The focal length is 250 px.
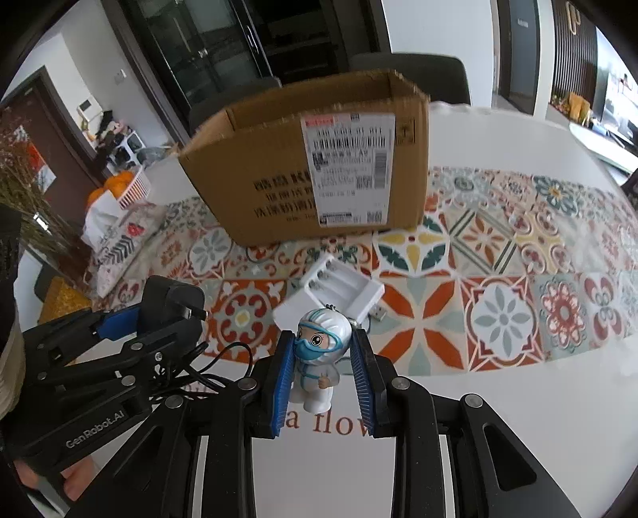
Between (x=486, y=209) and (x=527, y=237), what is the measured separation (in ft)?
0.224

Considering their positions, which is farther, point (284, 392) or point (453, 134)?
point (453, 134)

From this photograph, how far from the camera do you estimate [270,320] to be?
25.4 centimetres

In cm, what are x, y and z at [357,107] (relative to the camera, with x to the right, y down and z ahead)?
(2.7, -12.7, 15.4)

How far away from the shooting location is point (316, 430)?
186mm

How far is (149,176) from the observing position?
633mm

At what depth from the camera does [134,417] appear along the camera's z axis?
0.065 m

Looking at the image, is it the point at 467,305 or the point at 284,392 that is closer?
the point at 284,392

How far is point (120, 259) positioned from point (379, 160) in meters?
0.470

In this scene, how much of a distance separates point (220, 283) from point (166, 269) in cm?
13.3

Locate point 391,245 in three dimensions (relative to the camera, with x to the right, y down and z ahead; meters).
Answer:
(0.078, -0.033, 0.268)

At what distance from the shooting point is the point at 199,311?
5.46 inches

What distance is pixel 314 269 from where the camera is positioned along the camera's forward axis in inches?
10.01

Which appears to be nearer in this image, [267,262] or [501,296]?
[501,296]

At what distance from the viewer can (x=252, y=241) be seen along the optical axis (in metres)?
0.300

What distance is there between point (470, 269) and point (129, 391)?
0.952ft

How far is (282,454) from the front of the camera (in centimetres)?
17.9

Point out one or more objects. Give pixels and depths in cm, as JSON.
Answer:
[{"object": "white battery charger", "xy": [339, 291], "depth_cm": 24.2}, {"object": "small white-suited medic figurine", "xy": [321, 351], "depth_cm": 10.2}, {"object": "patterned tile mat", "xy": [499, 287], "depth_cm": 21.0}, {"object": "white table", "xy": [499, 399], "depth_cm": 15.7}]
